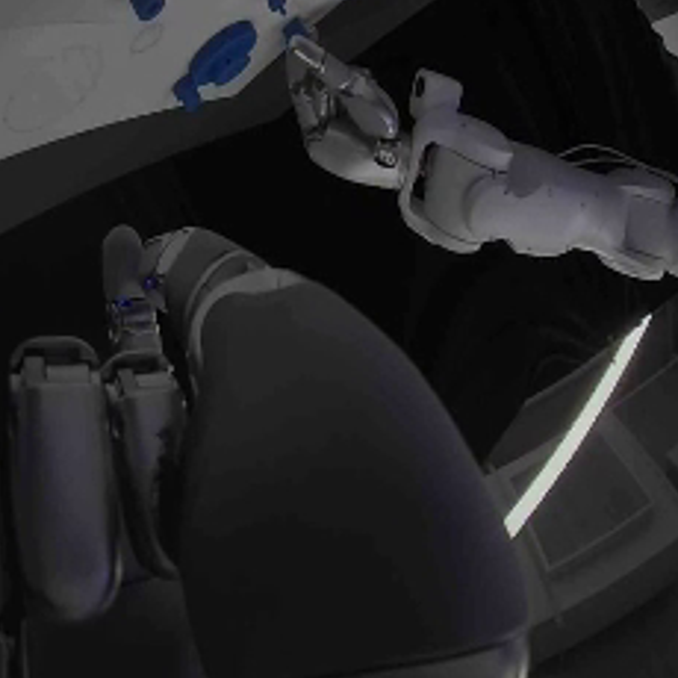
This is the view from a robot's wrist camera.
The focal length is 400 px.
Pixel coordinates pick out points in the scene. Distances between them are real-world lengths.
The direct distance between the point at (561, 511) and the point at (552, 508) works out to 6.5 cm.
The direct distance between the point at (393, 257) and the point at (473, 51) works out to 53.5 cm.
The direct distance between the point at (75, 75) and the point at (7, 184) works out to 11.3 cm.
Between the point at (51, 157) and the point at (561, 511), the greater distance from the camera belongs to the point at (561, 511).
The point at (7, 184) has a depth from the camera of 21.2 cm.
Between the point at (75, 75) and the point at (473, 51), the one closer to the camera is the point at (75, 75).
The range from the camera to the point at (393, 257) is 97.9 cm.
